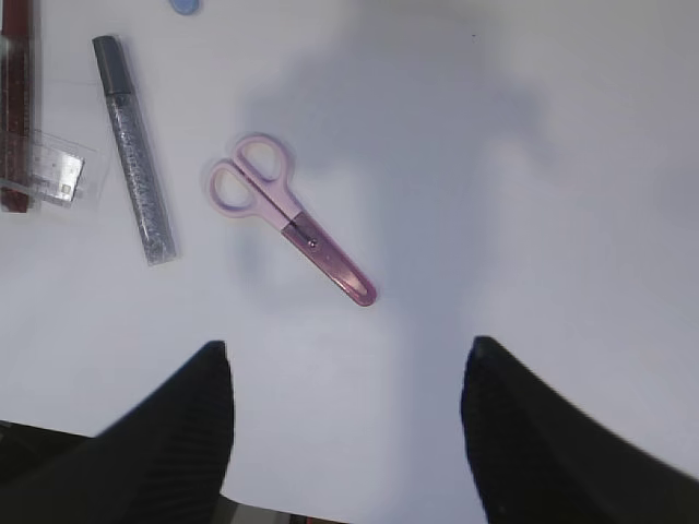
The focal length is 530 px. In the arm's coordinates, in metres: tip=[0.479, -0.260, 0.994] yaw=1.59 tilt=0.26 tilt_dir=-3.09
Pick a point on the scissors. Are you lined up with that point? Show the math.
Scissors: at (273, 202)
Spot straight below the gripper: (343, 229)
Gap right in the image ≈ -0.041 m
Gap up in the image ≈ 0.017 m
Image right, in the arm's axes = (cos(yaw), sin(yaw)) = (cos(1.59), sin(1.59)) = (-0.019, 1.000)
Image up, in the arm's axes = (-sin(yaw), cos(yaw)) = (-1.000, -0.019)
Move = gap right × image right + gap up × image up = -0.041 × (-0.019, 1.000) + 0.017 × (-1.000, -0.019) = (-0.016, -0.041) m
Goal = tip + move = (0.479, -0.260) + (-0.016, -0.041) = (0.463, -0.301) m
Distance to move = √((-0.016)² + (-0.041)²) = 0.044 m
Lined up (within 0.02 m)? 0.044 ≥ 0.02, so no
